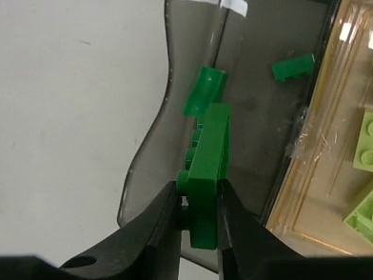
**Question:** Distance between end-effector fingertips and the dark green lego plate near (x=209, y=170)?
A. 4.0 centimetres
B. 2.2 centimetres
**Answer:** B. 2.2 centimetres

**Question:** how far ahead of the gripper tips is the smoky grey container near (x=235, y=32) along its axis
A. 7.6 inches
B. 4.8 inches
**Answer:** B. 4.8 inches

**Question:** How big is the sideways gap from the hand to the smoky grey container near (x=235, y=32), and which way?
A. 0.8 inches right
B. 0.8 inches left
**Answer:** A. 0.8 inches right

